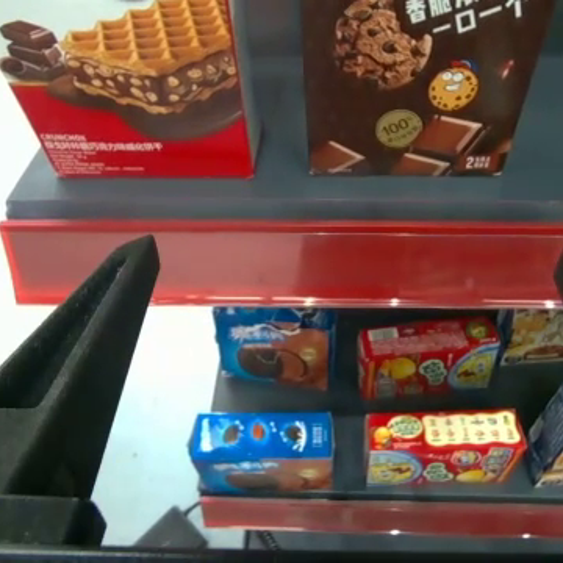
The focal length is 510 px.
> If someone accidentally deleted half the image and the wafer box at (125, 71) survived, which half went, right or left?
right
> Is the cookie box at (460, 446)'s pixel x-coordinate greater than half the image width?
yes
